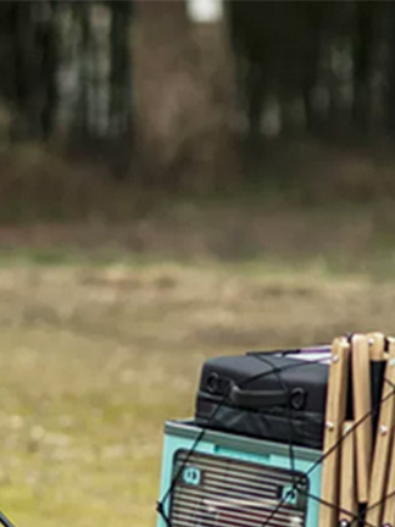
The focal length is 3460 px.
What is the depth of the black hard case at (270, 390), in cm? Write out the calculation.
Edges: (195, 396), (326, 396)
Actual size: about 30.4 cm
Size in pixels = 326 - 195 = 131 px
Distance from the camera = focal length * actual size / size in pixels = 3460 * 30.4 / 131 = 802.9 cm
